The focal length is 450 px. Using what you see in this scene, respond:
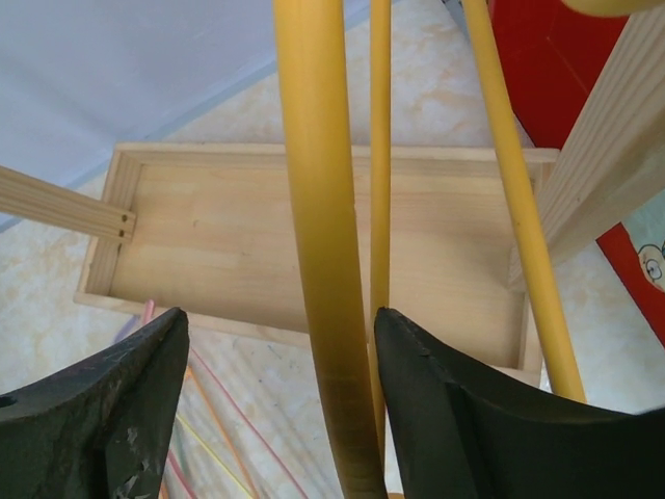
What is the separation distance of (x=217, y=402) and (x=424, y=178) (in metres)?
0.37

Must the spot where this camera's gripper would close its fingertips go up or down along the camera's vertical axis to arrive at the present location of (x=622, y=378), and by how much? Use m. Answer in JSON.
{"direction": "down", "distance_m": 0.102}

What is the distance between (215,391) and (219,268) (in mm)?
157

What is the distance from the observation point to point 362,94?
59.7cm

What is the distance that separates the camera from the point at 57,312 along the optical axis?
0.65 metres

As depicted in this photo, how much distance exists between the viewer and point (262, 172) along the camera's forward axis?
602 mm

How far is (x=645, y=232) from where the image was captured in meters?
0.45

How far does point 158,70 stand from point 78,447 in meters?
0.64

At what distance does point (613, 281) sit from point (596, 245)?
0.04m

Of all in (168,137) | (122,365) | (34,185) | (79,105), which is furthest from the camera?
(168,137)

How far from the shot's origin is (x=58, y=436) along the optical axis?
0.197ft

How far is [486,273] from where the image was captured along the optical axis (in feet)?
1.64

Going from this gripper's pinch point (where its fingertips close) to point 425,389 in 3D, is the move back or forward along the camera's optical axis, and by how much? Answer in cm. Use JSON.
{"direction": "back", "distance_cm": 5.1}

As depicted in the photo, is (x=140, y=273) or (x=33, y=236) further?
(x=33, y=236)

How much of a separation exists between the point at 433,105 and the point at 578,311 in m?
0.29

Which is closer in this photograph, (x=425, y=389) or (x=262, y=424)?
(x=425, y=389)

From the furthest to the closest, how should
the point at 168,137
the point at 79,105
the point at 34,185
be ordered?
the point at 168,137 → the point at 79,105 → the point at 34,185

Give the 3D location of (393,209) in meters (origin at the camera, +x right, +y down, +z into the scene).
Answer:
(0.071, -0.048, 0.544)

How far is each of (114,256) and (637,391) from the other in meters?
0.64

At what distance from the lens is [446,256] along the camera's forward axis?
51.5 centimetres

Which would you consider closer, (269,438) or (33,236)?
(269,438)

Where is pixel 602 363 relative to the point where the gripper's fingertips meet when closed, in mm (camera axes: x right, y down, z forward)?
(278, 89, 308)

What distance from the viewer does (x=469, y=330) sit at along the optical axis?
1.610 feet

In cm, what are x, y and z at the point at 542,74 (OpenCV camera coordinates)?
(24.0, -20.1, 53.3)

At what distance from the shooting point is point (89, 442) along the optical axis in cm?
7.0

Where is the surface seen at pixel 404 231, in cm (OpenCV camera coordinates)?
(8.3, -2.1, 53.5)

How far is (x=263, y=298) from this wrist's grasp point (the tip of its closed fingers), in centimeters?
42.0
